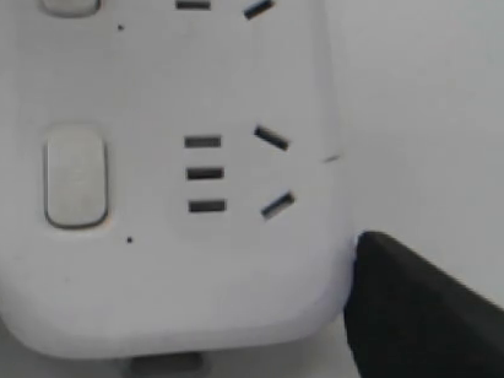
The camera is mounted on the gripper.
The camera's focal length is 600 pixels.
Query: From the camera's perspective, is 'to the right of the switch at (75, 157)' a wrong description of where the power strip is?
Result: no
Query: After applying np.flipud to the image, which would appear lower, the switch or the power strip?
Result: the switch
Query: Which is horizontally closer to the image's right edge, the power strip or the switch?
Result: the power strip
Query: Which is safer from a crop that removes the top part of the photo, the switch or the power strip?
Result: the power strip
